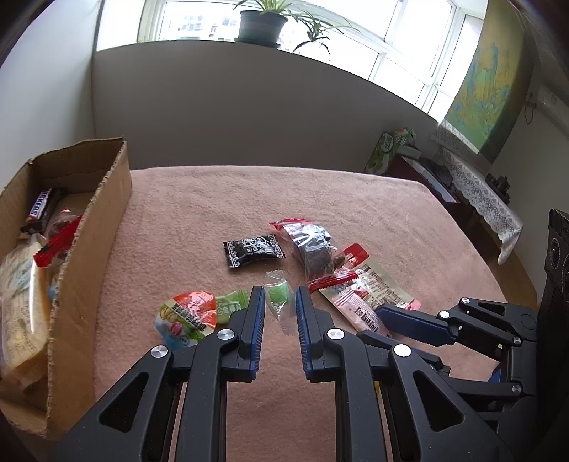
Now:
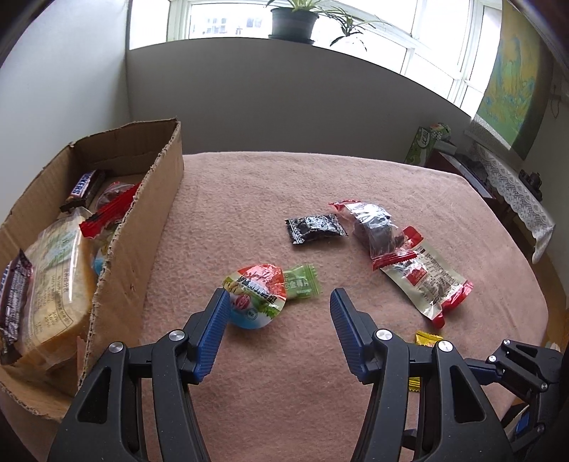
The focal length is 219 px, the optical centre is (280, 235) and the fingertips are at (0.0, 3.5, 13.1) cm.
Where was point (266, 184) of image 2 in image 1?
[208, 203]
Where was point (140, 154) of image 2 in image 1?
[91, 172]
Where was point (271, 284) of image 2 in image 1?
[202, 311]
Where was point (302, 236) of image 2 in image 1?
[238, 259]
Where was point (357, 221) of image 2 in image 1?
[294, 243]
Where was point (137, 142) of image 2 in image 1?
[88, 160]
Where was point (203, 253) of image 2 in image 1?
[145, 278]
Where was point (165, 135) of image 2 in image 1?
[114, 155]
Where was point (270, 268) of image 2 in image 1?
[203, 295]
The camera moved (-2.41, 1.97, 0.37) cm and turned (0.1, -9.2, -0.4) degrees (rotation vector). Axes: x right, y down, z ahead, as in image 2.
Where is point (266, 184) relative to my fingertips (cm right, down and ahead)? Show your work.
Same point in image 1: (208, 203)
Lens distortion: too large to triangulate
Depth by eye ≈ 22.8 cm
Right of the camera = (x - centre x) × depth / focal length = (266 - 280) × 22.8 / 219 = -1.5 cm
Down from the camera = (y - centre y) × depth / focal length = (184 - 235) × 22.8 / 219 = -5.3 cm
From the fingertips = (right, down, depth) - fingertips = (-1.5, -5.3, 22.8) - (0.0, 3.5, 13.1) = (-1.5, -8.8, 9.7) cm
Between the fingers? no
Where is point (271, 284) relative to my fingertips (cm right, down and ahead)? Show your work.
Same point in image 1: (202, 311)
Lens distortion: too large to triangulate
Depth by eye ≈ 13.3 cm
Right of the camera = (x - centre x) × depth / focal length = (271 - 280) × 13.3 / 219 = -0.5 cm
Down from the camera = (y - centre y) × depth / focal length = (284 - 235) × 13.3 / 219 = 3.0 cm
From the fingertips = (right, down, depth) - fingertips = (-0.5, 3.0, 13.3) - (0.0, 3.5, 13.1) = (-0.5, -0.5, 0.2) cm
Between the fingers? yes
